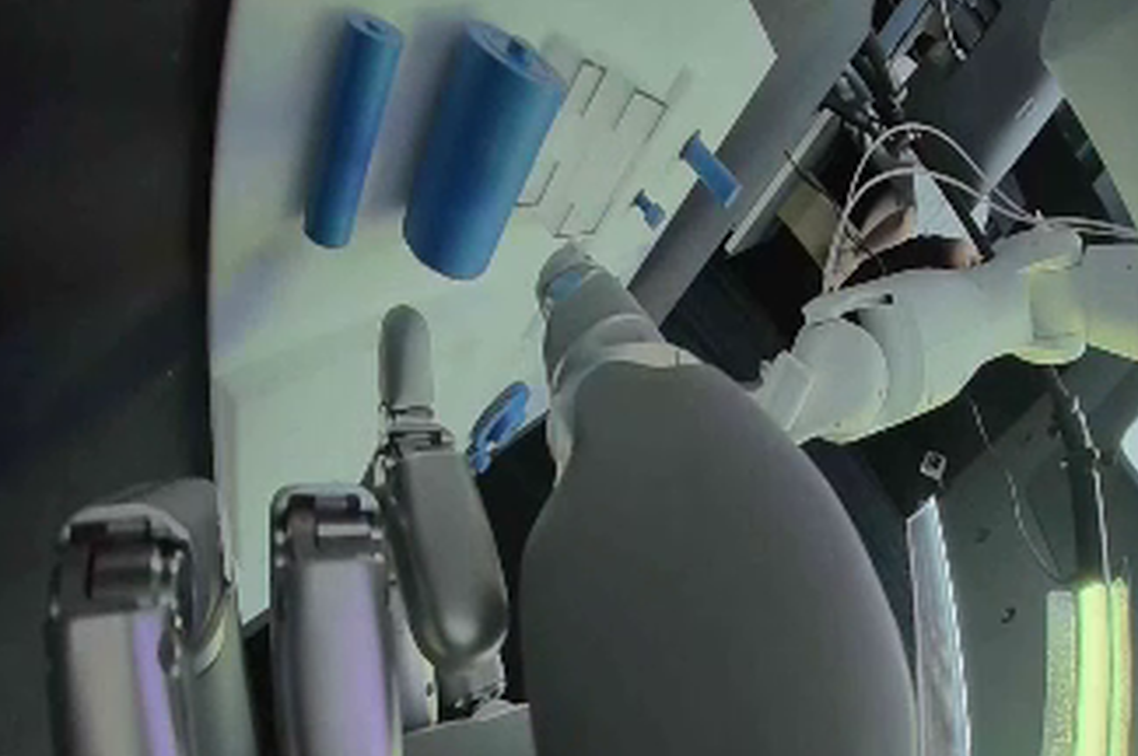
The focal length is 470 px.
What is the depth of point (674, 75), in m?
0.212
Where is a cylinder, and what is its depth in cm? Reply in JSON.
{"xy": [498, 106], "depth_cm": 11.0}
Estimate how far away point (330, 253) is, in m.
0.141
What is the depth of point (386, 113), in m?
0.119
